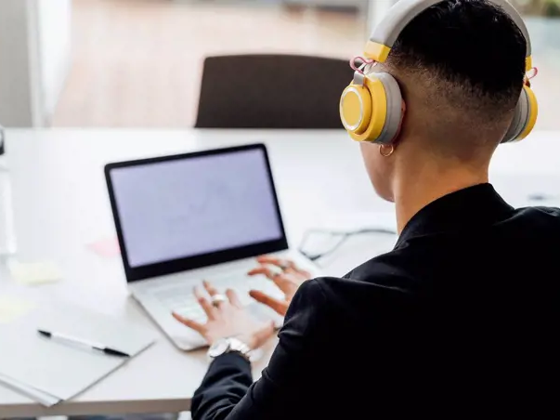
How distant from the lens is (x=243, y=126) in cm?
228

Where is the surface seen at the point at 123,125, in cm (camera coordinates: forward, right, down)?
(414, -78, -42)

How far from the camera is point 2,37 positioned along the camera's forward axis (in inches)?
129

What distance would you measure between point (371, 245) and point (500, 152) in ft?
2.23

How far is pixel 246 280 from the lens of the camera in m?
1.51

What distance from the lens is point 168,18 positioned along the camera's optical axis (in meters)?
5.52

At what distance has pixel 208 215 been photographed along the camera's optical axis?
153 cm

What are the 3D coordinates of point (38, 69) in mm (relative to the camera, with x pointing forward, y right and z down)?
(3520, -1028, -599)

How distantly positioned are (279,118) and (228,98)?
15cm

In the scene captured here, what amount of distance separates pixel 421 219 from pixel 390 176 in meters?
0.11

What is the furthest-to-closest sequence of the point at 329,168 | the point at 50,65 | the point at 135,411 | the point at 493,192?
the point at 50,65 > the point at 329,168 > the point at 135,411 > the point at 493,192

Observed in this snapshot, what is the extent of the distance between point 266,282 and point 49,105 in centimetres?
272

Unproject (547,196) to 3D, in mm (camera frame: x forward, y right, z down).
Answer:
(1922, 625, -31)

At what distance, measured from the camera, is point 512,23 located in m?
1.03

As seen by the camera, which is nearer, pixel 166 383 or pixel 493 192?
pixel 493 192

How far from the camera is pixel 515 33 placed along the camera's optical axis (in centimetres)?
102

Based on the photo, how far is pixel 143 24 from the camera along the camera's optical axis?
543 centimetres

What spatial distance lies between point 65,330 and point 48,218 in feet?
1.38

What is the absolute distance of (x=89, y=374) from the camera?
123 cm

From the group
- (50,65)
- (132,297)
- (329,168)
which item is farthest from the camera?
(50,65)

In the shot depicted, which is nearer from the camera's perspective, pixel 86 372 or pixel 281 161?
pixel 86 372

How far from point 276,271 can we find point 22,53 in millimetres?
2208

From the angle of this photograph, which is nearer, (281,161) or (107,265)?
(107,265)
